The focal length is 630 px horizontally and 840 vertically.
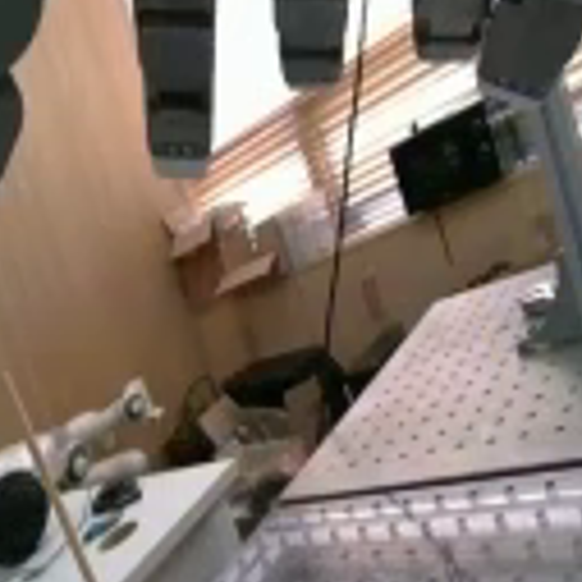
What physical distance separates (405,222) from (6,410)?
6.129 ft

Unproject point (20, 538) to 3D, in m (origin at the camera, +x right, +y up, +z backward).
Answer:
(-0.423, -0.292, -0.955)

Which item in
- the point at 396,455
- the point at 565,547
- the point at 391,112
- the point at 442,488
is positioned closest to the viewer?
the point at 565,547

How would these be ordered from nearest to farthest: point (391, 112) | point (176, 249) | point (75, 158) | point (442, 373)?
1. point (442, 373)
2. point (391, 112)
3. point (75, 158)
4. point (176, 249)

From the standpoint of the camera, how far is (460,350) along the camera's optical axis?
68.0 centimetres

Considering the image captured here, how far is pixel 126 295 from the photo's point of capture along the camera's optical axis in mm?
3372

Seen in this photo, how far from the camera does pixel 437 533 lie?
1.336 feet

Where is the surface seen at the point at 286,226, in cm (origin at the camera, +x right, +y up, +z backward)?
(-2.8, 25.4, -332.3)

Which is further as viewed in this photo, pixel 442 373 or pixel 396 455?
pixel 442 373

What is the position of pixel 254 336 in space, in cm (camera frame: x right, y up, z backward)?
(-20.9, -19.4, -353.5)

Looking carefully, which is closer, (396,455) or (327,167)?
(396,455)

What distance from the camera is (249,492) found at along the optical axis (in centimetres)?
235.2

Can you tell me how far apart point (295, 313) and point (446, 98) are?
1.12m

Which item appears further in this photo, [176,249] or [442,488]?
[176,249]

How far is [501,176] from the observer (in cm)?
255.7

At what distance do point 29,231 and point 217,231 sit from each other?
1.04 metres

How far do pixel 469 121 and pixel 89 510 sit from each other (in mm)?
2052

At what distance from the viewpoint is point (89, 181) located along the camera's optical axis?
331.7 centimetres

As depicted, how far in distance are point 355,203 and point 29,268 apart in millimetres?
1592

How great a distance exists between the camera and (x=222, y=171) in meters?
3.68

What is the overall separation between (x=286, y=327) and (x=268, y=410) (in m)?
0.68

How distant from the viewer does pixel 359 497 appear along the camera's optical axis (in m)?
0.50

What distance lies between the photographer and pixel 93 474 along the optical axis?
8.961 feet
